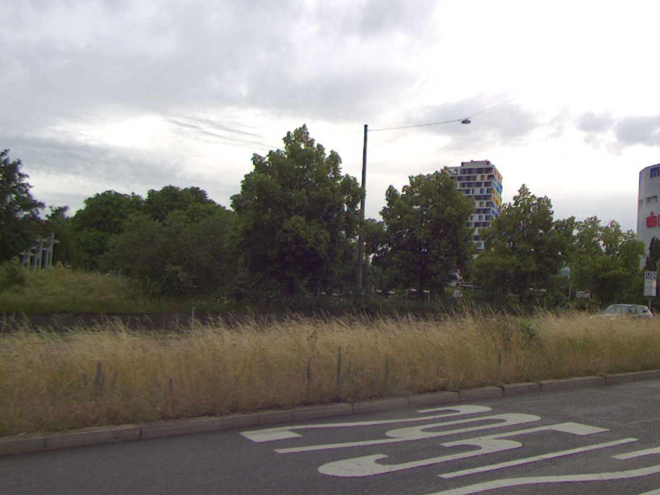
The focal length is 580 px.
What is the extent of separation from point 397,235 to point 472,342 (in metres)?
28.0

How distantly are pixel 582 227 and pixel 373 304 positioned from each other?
24379mm

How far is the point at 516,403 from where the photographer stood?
8.91 metres

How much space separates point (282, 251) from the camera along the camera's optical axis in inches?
1327

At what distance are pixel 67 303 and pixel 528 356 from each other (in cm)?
2272

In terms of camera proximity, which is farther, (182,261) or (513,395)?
(182,261)

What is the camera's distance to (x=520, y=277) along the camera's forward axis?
1683 inches

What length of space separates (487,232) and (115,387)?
138ft

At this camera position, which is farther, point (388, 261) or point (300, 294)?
point (388, 261)

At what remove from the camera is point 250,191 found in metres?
32.6

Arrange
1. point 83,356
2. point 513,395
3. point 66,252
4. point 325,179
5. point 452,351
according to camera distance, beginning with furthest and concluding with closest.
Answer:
1. point 66,252
2. point 325,179
3. point 452,351
4. point 513,395
5. point 83,356

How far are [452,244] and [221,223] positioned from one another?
50.9 feet

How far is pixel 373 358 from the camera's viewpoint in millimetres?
10135

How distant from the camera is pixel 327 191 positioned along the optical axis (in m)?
32.5

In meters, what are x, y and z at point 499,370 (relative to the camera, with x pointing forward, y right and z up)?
(10.78, 3.19, -2.22)

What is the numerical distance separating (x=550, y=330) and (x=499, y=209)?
109ft

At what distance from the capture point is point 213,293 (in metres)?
32.4

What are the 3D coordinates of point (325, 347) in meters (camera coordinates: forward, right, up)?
(10.11, -0.08, -1.67)

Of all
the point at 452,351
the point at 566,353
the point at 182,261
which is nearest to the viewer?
the point at 452,351

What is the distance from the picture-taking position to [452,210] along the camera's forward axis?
123 feet

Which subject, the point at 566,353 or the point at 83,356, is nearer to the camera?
the point at 83,356

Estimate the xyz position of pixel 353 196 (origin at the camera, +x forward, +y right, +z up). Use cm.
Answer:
(3408, 143, 284)

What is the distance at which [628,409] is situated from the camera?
26.9 ft
